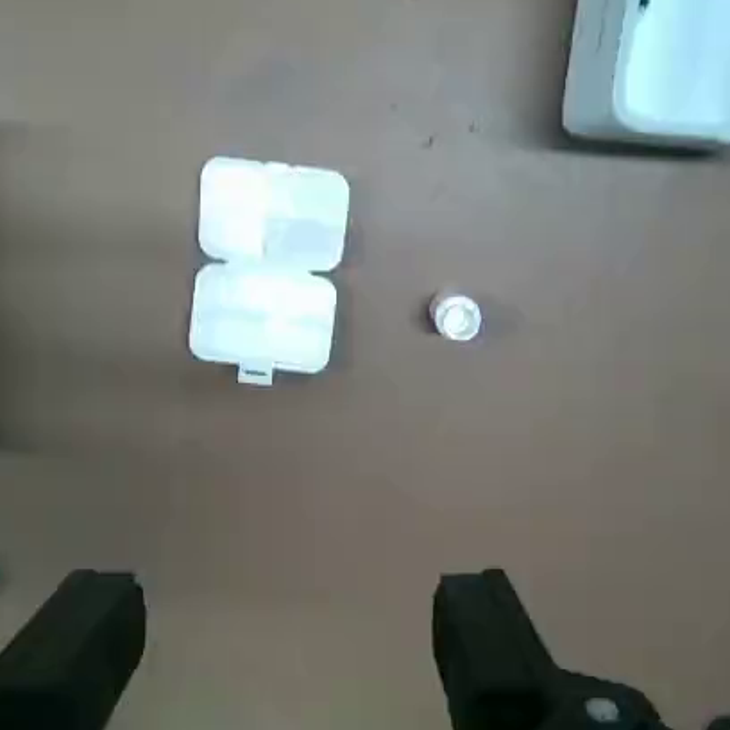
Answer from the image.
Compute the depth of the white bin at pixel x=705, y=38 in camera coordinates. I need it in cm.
~49.7 cm
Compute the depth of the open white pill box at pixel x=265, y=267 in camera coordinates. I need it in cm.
~53.1 cm
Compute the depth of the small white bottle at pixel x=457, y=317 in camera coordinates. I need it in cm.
~50.6 cm
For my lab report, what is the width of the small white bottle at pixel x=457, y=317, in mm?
~38 mm
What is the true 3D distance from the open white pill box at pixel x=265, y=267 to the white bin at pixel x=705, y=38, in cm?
~36.2 cm
